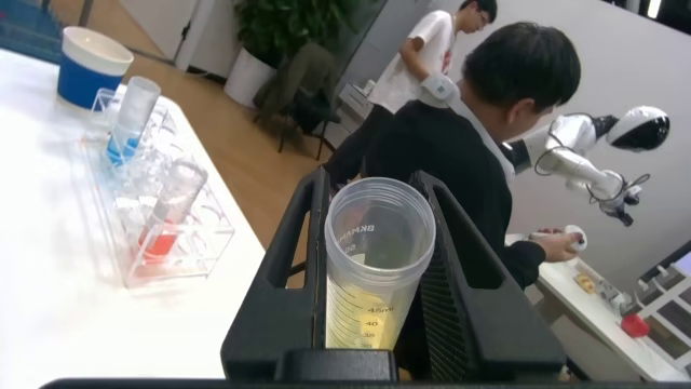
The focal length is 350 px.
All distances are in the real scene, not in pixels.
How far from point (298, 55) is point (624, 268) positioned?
8.836ft

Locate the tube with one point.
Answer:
[374, 270]

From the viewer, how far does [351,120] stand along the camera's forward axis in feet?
10.22

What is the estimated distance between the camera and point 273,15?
8.570 ft

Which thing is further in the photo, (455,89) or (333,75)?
(333,75)

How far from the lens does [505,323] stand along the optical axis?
7.4 centimetres

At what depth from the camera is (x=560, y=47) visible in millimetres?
664

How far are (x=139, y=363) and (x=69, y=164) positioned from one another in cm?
25.2

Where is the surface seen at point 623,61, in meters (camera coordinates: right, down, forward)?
(1.924, -0.942, 2.378)

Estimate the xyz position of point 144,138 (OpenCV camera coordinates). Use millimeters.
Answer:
(-297, -89, 521)

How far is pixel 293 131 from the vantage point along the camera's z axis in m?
3.08

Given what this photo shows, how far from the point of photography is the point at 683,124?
7.098 feet

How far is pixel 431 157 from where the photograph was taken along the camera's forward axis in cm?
68.2

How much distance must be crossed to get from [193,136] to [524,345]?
0.62 meters

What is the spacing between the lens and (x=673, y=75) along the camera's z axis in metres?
2.22

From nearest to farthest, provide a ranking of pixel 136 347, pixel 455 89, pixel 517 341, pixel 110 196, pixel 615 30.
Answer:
pixel 517 341
pixel 136 347
pixel 110 196
pixel 455 89
pixel 615 30

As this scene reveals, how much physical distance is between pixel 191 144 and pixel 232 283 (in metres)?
0.30

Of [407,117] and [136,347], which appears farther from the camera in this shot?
[407,117]
